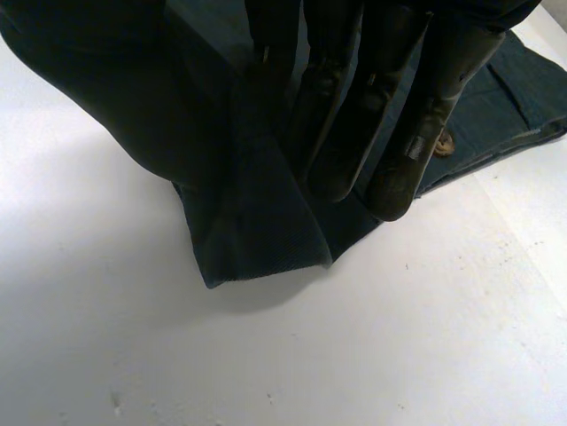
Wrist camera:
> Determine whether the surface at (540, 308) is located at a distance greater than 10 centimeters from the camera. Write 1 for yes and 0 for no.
1
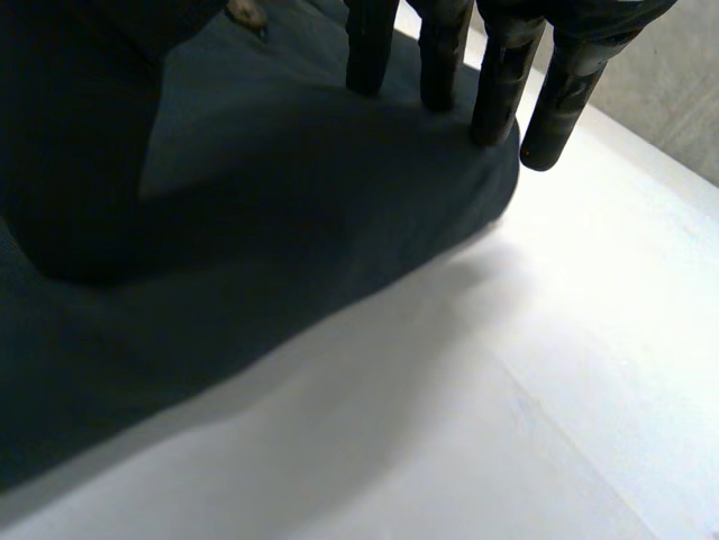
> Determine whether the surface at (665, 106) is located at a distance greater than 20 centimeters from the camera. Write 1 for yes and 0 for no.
1
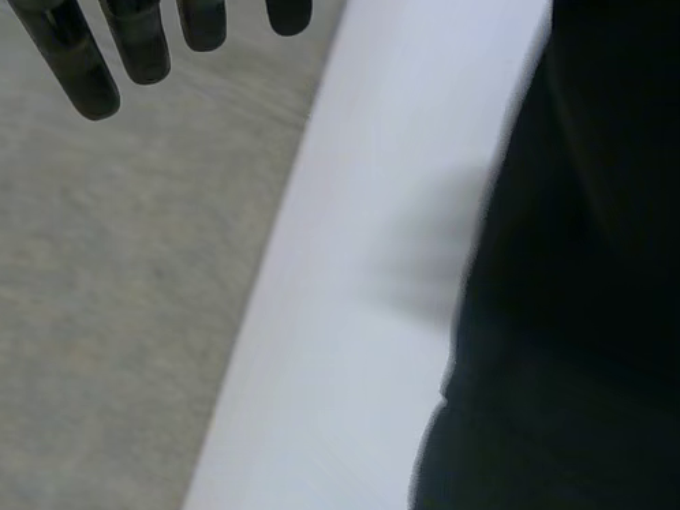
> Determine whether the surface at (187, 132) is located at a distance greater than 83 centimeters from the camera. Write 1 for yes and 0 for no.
0
